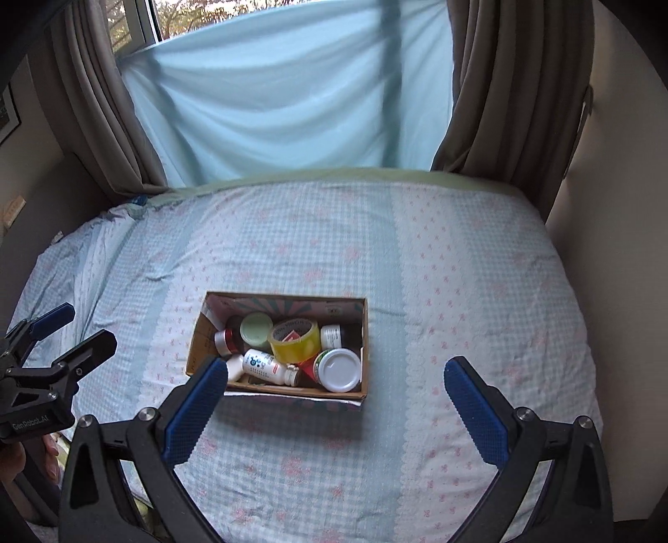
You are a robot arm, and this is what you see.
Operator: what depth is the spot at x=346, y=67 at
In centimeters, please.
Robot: 61.9 cm
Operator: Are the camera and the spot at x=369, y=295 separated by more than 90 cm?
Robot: no
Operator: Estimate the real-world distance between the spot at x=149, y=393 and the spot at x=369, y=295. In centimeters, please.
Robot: 55.5 cm
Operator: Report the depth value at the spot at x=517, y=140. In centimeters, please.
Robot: 56.2 cm
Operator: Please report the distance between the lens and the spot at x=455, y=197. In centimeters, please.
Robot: 64.5 cm
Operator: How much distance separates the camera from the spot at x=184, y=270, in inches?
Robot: 24.2 in
